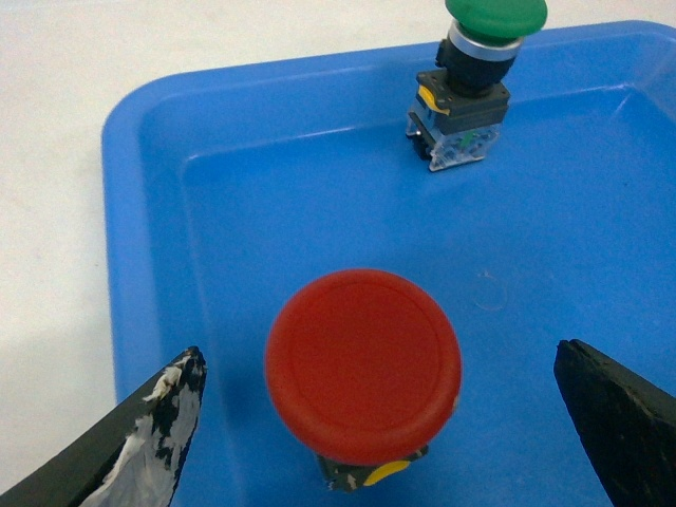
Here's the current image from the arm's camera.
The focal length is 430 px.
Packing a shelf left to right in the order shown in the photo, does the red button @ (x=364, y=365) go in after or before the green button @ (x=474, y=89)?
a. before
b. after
a. before

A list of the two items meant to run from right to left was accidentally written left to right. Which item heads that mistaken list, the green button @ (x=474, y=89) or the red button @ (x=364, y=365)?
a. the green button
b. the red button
b. the red button

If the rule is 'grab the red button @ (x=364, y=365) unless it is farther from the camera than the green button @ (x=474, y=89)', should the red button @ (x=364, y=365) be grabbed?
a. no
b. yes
b. yes

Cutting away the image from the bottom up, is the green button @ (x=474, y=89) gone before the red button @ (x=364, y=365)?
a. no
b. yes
a. no

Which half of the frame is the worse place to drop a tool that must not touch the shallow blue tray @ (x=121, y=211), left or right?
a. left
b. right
a. left

